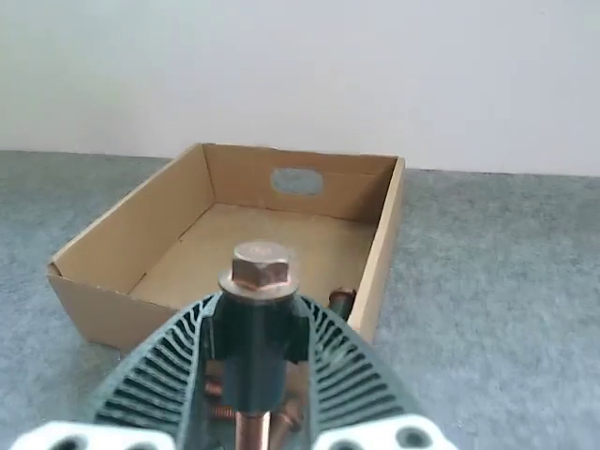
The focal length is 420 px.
Relative to the camera, the black sleeve @ (255, 354) sits at a depth of 4.4 in.
Judging by eye, the box @ (122, 309) is 9.0 in from the camera.
The z-distance from the camera to the spot at pixel (233, 105) is 18.0 in.
A string stretched from the box @ (122, 309) to the black sleeve @ (255, 354) would measure 5.6 in.
